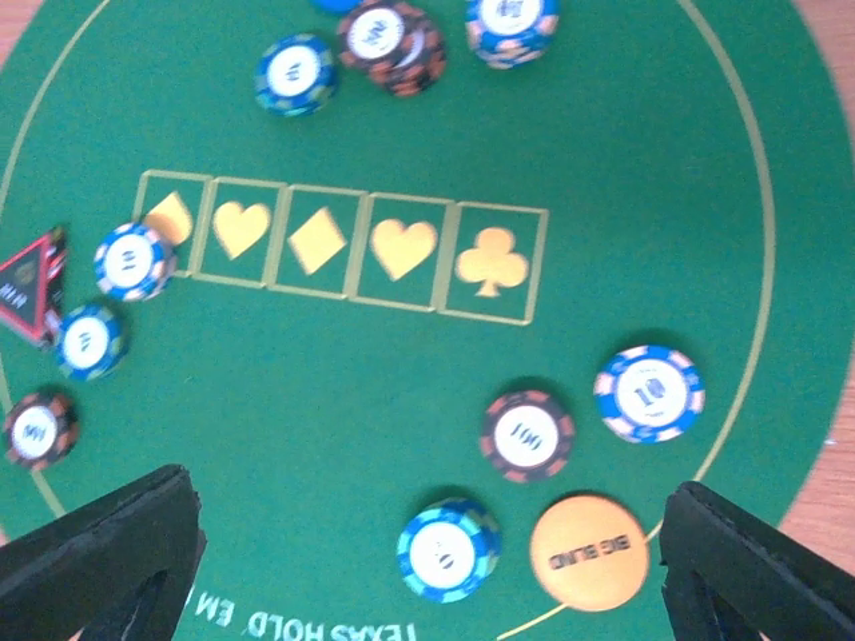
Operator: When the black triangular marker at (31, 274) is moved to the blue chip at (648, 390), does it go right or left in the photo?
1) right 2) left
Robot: 1
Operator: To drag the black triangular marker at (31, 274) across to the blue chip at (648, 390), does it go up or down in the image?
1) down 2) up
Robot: 1
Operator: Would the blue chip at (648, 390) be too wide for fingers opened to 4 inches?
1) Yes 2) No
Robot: 2
